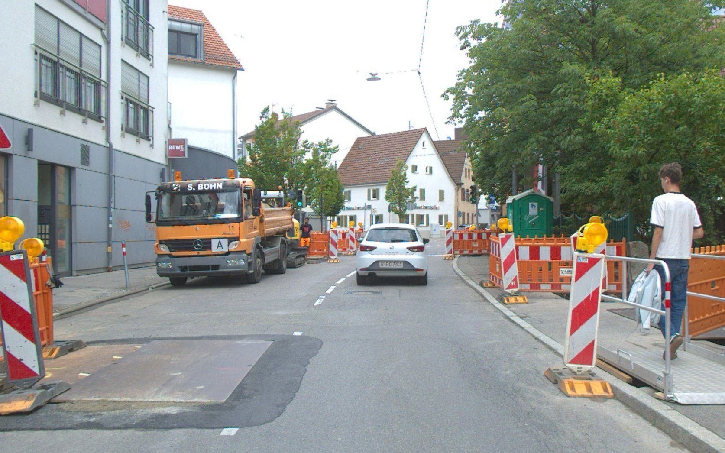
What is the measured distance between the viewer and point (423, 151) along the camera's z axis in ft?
236

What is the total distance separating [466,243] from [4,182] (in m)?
23.6

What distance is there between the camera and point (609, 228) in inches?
587

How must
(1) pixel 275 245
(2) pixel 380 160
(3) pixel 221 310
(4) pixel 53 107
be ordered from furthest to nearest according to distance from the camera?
(2) pixel 380 160 → (1) pixel 275 245 → (4) pixel 53 107 → (3) pixel 221 310

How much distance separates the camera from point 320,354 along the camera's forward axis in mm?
8073

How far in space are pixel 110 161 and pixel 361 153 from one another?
56.5 m

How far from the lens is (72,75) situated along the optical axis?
18732 millimetres

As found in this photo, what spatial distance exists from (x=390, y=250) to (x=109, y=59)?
11.2m

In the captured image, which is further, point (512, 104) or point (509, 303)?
point (512, 104)

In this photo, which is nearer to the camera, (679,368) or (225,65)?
(679,368)

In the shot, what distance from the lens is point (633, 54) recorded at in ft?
57.4

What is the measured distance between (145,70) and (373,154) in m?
51.2

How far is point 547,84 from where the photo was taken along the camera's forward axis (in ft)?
64.3

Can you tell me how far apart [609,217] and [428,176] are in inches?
2272

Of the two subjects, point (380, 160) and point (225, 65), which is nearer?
point (225, 65)

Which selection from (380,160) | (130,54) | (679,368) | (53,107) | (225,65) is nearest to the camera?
(679,368)

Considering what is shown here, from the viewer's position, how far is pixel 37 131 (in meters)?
16.9

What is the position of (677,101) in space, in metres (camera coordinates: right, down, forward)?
(5.59, -2.11, 12.29)

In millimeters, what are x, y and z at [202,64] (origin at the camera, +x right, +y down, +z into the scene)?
(-9175, -8879, 40197)

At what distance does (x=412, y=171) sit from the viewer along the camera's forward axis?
70.8 metres

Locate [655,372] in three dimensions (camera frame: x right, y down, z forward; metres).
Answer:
(2.60, 1.24, 6.18)

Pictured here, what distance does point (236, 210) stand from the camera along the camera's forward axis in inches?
708

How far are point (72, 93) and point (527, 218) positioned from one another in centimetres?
1267
